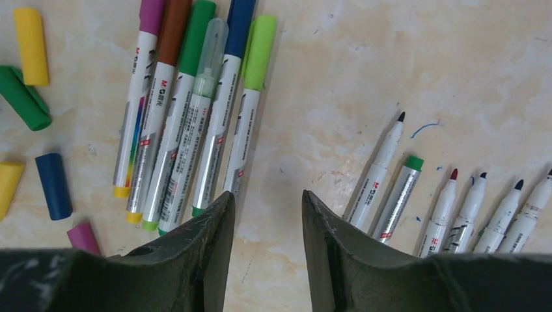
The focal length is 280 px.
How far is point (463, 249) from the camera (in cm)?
17.9
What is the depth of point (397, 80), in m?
0.170
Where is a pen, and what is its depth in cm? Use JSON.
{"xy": [217, 28], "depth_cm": 15.4}
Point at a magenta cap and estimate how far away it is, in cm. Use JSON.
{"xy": [150, 27], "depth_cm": 15.7}
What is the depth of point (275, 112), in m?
0.173
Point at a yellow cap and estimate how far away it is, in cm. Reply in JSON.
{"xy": [27, 17], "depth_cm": 15.6}
